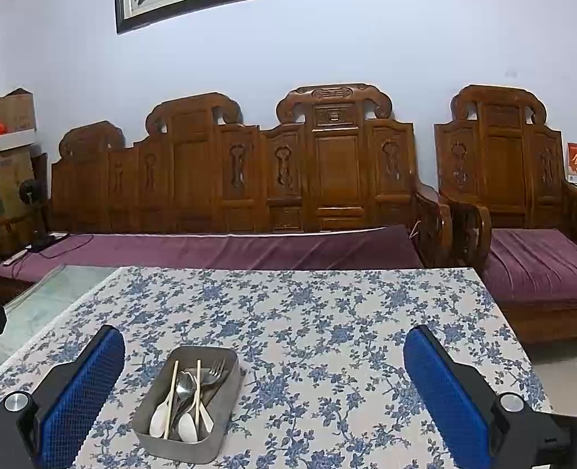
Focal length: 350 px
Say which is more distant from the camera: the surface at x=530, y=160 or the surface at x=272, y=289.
the surface at x=530, y=160
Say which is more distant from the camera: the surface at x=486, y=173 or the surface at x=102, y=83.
the surface at x=102, y=83
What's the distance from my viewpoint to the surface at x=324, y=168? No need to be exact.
about 5ft
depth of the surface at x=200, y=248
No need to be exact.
about 5ft
